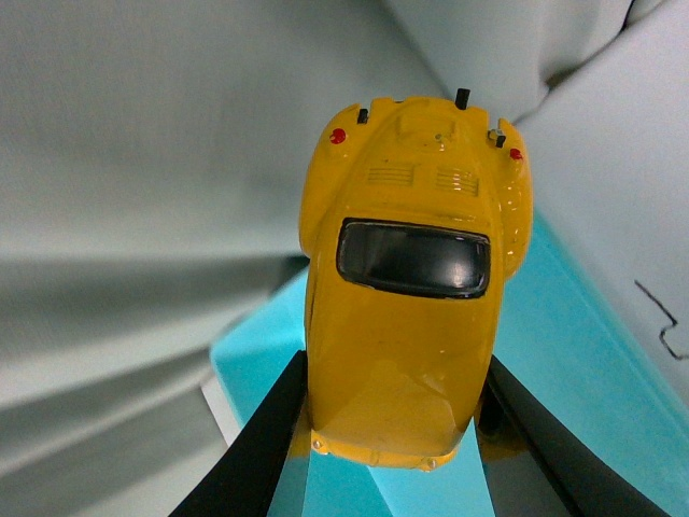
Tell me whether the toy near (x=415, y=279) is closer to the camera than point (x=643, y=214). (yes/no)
yes
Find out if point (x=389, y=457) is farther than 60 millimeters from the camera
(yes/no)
yes
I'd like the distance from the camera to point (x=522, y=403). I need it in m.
around 0.075 meters
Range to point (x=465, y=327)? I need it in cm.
around 7.6 centimeters
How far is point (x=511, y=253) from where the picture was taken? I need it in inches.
around 3.2 inches
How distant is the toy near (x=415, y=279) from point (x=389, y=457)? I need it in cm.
around 4.1 centimeters
